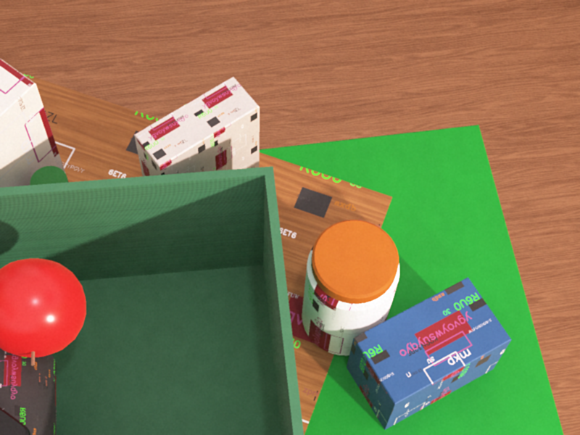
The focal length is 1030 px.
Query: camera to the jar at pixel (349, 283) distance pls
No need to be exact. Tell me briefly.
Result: Looks like 31 in.
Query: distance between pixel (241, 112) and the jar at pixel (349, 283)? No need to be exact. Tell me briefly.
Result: Roughly 6 in.
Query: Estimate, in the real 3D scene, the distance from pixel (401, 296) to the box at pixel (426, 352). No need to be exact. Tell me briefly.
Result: Approximately 4 in.
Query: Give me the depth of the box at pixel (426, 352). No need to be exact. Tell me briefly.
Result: About 33 in.
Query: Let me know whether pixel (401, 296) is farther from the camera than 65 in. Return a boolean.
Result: False
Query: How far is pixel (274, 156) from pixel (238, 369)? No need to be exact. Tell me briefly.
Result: About 9 in.
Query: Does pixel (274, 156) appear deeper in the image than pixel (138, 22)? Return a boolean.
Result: False
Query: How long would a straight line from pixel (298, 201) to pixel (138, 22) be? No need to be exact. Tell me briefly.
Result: Around 53 in.
